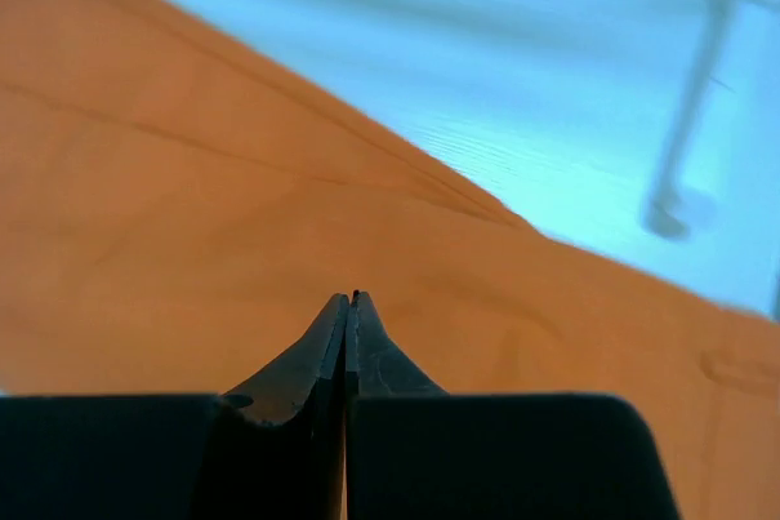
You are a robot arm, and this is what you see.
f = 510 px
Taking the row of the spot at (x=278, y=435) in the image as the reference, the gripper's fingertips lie above it.
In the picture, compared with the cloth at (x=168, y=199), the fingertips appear lower.
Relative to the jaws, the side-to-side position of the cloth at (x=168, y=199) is 13.5 centimetres left.
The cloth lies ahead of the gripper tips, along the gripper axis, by 16.8 centimetres.
